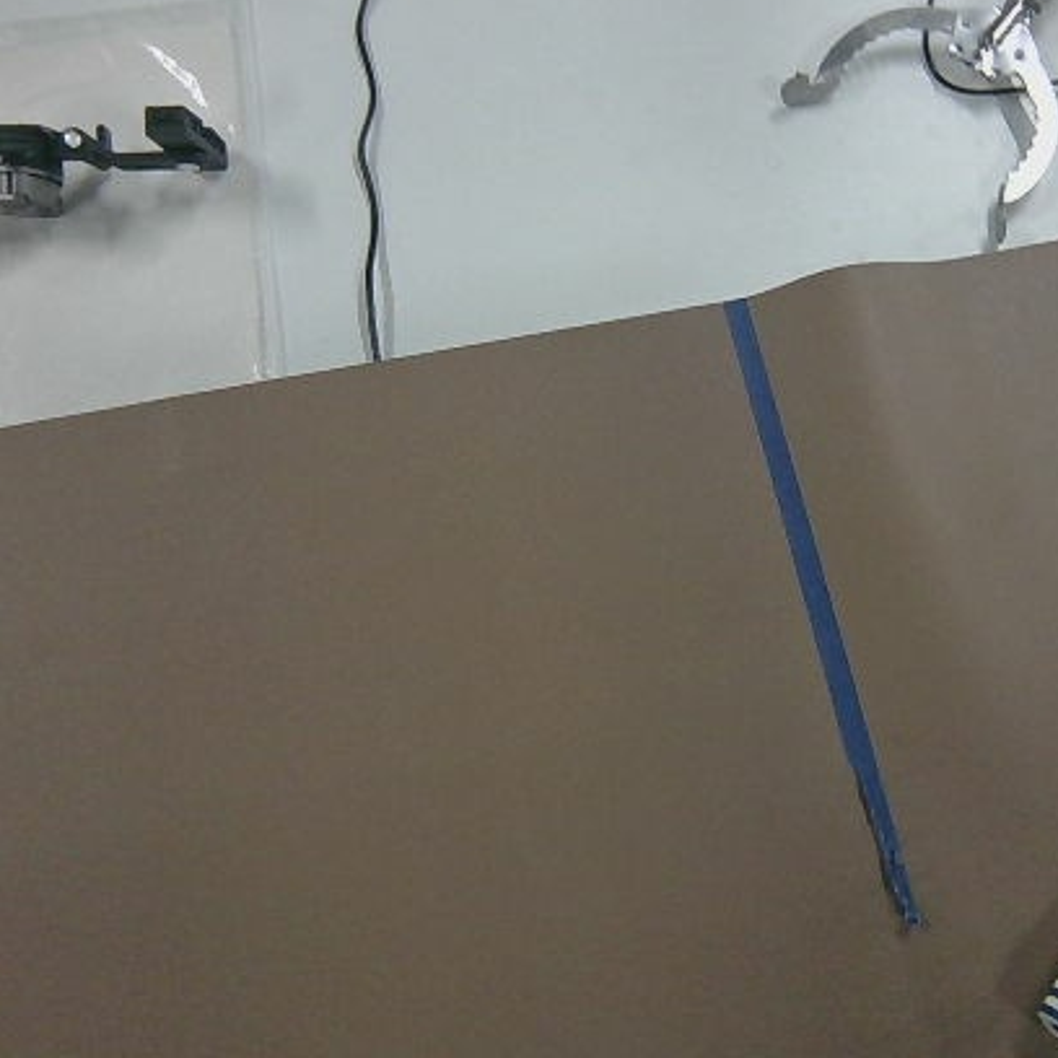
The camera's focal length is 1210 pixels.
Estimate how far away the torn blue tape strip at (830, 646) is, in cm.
46.8
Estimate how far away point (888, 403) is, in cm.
49.7
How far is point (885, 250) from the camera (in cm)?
64.7
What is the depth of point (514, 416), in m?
0.486
